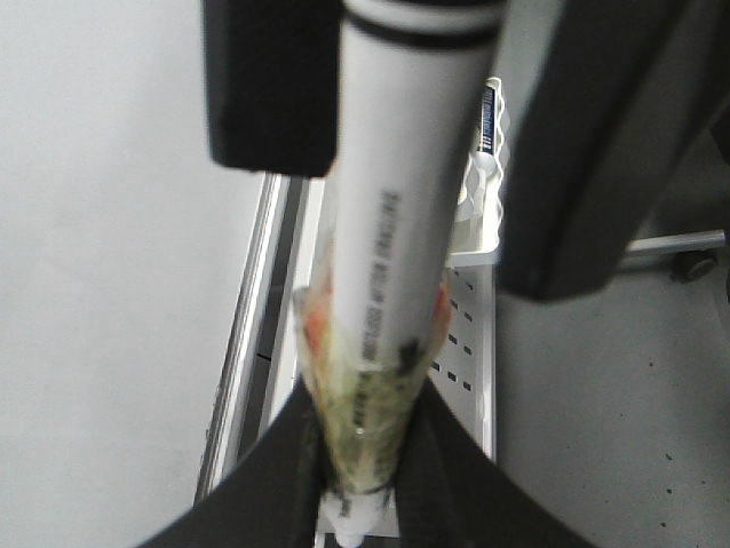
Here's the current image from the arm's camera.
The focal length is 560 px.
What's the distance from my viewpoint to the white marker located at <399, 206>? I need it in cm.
I'd estimate 5.9 cm.
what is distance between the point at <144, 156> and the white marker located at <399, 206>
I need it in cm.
Best guess: 23.4 cm.
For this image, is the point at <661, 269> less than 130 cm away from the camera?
Yes.
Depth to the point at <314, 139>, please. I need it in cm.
Its depth is about 8.5 cm.
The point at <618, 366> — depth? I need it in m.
The point at <618, 366> sits about 0.981 m away.
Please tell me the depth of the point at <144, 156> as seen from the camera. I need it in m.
It's about 0.262 m away.
